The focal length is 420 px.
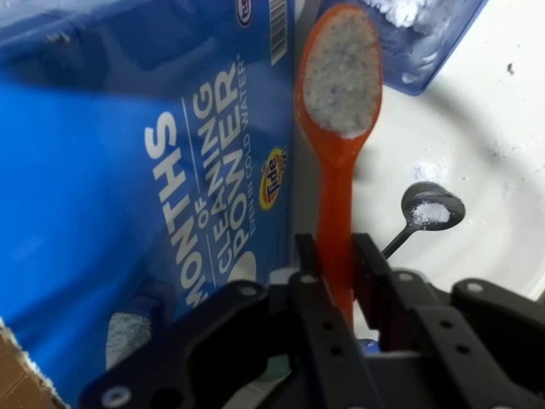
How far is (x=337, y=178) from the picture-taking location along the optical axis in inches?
6.45

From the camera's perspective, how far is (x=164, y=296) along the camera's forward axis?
0.658 ft

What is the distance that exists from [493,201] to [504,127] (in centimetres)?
5.7

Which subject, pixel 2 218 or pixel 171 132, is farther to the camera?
pixel 171 132

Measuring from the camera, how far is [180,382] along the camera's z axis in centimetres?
8.5

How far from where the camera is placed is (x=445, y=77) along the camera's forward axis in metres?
0.26

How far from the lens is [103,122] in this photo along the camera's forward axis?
140mm

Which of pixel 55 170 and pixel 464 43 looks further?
pixel 464 43

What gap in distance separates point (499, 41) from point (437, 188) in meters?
0.10

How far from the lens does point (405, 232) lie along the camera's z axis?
0.34 meters

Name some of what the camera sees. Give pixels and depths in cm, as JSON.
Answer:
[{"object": "metal spoon", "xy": [432, 212], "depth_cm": 31.3}, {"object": "orange spoon", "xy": [336, 182], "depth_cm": 16.4}]

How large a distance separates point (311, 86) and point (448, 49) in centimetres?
8.2

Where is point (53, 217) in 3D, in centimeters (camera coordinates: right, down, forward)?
(-6.9, 0.4, 13.0)

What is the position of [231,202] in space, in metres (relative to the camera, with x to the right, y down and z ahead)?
(-0.024, -0.001, 0.248)

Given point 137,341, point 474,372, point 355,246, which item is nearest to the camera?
point 474,372

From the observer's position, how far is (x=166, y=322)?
208 mm

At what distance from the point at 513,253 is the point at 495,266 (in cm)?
1.8

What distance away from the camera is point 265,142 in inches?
10.74
